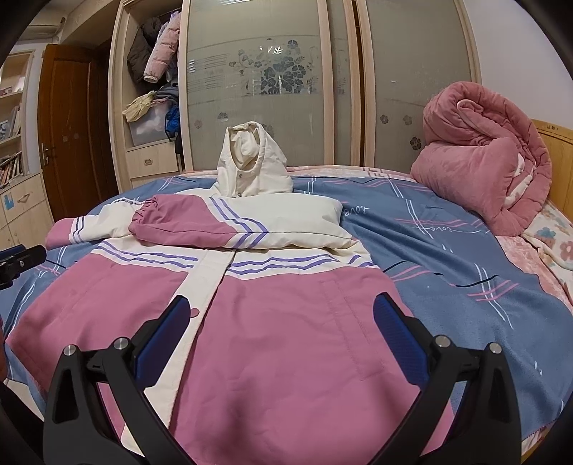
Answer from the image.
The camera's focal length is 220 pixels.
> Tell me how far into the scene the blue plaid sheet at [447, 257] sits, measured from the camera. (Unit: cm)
30.9
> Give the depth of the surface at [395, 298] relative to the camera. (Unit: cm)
23.3
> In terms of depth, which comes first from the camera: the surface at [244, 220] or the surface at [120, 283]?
surface at [120, 283]
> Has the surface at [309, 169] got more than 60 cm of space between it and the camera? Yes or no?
yes
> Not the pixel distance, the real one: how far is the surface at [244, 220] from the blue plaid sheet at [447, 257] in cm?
38.0
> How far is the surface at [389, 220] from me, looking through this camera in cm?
45.9
